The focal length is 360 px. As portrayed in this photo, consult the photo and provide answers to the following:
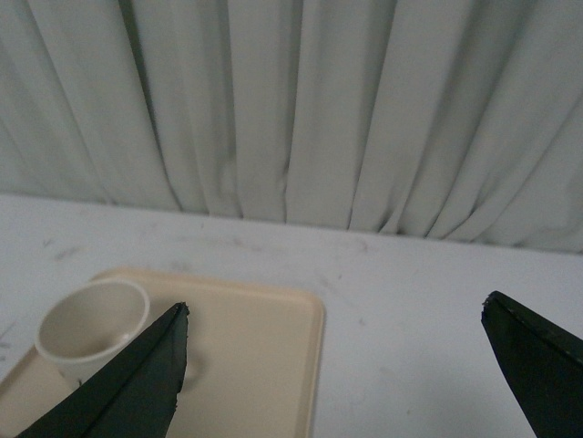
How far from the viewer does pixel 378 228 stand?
567mm

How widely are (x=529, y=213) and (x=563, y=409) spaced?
0.50 meters

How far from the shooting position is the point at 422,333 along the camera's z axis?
1.393 ft

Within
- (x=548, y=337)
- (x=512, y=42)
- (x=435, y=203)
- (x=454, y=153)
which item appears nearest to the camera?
(x=548, y=337)

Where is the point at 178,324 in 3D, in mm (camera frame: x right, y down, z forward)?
(-29, 26, 92)

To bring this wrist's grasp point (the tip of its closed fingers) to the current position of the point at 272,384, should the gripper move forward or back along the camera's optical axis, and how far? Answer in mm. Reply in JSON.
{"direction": "forward", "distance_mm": 266}

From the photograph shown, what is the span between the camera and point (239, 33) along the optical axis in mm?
385

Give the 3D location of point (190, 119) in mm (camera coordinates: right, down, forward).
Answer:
(-129, -132, 461)

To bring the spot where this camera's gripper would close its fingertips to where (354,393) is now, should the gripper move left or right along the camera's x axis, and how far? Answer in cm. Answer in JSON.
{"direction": "right", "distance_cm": 5.5}

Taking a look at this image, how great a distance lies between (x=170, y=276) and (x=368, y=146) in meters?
0.31

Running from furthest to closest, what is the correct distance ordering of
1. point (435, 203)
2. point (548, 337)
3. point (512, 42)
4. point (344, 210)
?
point (344, 210)
point (435, 203)
point (512, 42)
point (548, 337)

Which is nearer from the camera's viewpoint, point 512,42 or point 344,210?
point 512,42

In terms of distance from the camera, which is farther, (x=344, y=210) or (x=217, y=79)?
(x=344, y=210)

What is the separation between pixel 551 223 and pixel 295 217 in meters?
0.36

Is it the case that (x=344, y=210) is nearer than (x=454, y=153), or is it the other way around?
(x=454, y=153)

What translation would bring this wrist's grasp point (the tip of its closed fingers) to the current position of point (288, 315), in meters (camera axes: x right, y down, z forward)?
(-0.012, 0.089, 0.340)

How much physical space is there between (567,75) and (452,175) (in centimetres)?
16.0

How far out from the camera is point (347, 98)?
1.399 feet

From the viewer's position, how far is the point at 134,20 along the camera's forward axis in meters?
0.41

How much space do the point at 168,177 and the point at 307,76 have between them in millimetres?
273

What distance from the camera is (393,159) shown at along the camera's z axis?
46.2cm

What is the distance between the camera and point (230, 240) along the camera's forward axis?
0.56 metres

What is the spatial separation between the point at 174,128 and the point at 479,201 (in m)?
0.43

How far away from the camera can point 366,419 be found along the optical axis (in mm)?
343

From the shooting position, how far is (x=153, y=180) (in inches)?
22.04

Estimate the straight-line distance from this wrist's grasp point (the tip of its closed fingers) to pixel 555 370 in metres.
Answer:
0.05

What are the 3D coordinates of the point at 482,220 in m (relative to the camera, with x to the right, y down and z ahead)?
(0.271, -0.004, 0.513)
